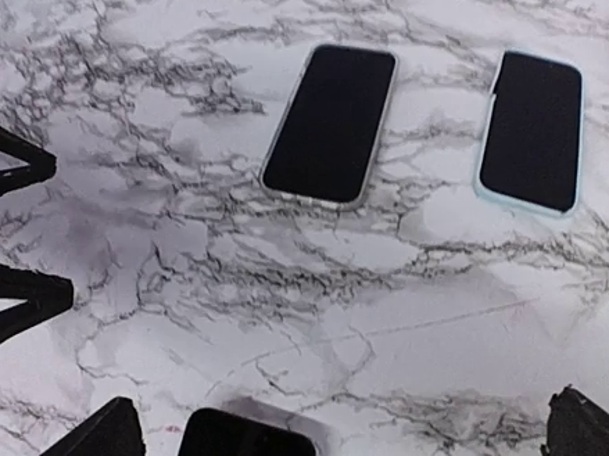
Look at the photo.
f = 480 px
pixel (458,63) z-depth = 37.1 cm.
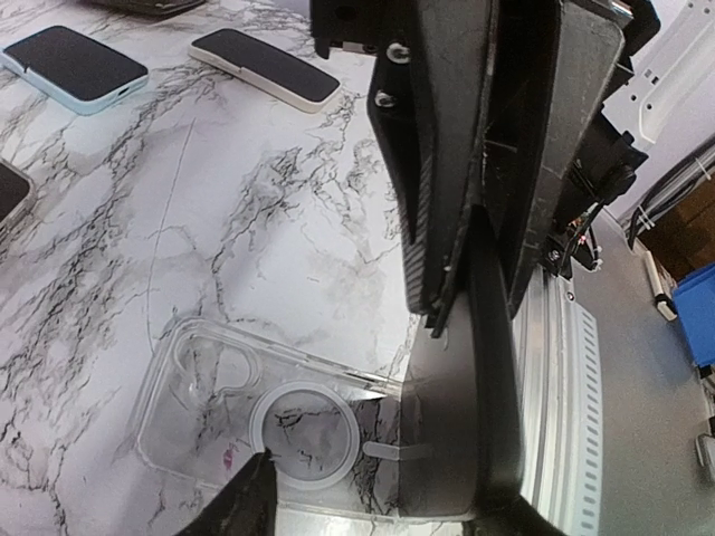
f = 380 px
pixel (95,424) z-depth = 12.7 cm.
